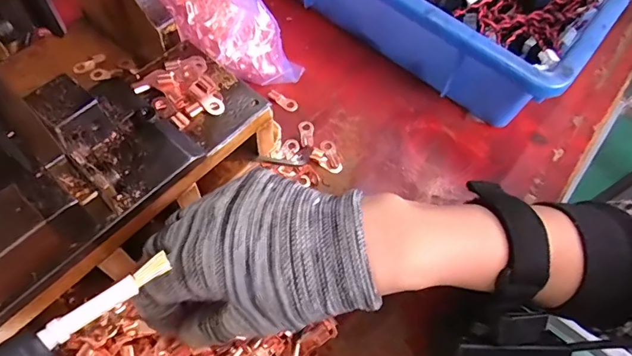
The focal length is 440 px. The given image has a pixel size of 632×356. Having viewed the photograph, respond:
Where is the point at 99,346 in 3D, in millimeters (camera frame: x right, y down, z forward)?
(-125, 97, 255)

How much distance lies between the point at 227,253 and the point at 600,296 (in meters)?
0.213

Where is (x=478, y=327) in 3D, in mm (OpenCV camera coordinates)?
(84, 77, 230)

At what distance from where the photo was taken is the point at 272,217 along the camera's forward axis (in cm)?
20.7

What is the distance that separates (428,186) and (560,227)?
0.104 m

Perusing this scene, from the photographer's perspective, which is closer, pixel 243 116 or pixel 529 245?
pixel 529 245

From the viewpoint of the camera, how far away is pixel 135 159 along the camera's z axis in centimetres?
24.7

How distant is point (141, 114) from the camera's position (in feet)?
0.857

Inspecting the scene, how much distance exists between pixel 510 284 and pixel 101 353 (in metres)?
0.227

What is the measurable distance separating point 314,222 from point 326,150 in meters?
0.141

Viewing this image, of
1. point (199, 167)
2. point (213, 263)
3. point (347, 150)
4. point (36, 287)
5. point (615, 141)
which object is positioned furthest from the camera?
point (615, 141)

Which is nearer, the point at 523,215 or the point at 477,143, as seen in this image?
the point at 523,215

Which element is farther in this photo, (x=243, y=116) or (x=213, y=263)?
(x=243, y=116)

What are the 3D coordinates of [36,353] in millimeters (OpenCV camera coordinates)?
(-92, 58, 146)

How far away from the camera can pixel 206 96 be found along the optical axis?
0.918ft

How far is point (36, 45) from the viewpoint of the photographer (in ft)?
1.154

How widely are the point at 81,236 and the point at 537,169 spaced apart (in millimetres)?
318

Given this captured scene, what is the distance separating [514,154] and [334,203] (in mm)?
202

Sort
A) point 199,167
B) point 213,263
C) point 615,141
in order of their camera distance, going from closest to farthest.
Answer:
point 213,263 → point 199,167 → point 615,141

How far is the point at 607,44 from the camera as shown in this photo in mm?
430

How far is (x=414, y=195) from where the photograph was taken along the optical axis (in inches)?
12.99

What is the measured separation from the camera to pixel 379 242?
20.4cm

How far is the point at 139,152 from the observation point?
249 millimetres
